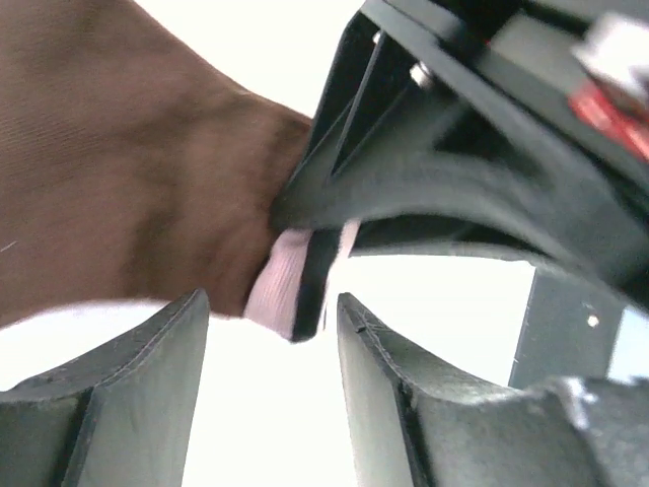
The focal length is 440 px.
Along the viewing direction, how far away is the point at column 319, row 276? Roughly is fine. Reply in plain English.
The scene depth at the point at column 319, row 276 is 15 centimeters.
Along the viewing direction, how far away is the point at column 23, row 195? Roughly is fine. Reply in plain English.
The scene depth at the point at column 23, row 195 is 12 centimeters.
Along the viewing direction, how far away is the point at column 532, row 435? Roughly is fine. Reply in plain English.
The scene depth at the point at column 532, row 435 is 4 centimeters.
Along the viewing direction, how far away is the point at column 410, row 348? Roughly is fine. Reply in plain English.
The scene depth at the point at column 410, row 348 is 10 centimeters.
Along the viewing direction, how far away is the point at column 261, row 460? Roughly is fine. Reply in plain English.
The scene depth at the point at column 261, row 460 is 19 centimeters.
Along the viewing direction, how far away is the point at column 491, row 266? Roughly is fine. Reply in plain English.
The scene depth at the point at column 491, row 266 is 26 centimeters.
